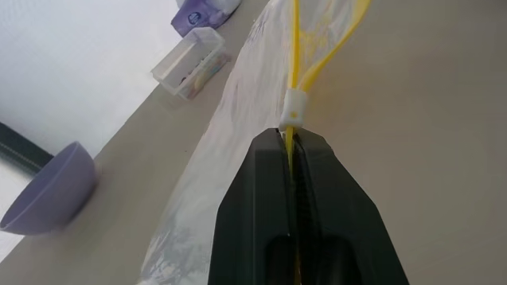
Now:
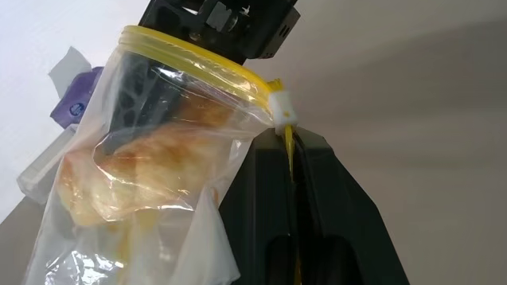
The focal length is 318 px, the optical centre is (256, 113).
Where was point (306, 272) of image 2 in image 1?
on the gripper
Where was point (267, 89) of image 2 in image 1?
moved
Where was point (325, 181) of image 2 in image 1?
on the gripper
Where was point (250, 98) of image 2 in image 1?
moved
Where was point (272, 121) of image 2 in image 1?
moved
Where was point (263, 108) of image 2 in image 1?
moved
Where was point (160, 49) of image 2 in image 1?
out of view
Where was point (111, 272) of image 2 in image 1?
hidden
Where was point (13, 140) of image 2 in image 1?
[138, 46]
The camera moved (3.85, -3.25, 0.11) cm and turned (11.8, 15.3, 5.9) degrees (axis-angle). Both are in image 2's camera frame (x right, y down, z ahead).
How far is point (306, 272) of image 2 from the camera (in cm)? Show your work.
Match in image 1: it moves with the camera, so can't triangulate
Depth ~ 6.9 cm
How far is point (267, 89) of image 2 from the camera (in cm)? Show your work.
Match in image 1: it moved, so can't triangulate
Depth ~ 9.8 cm
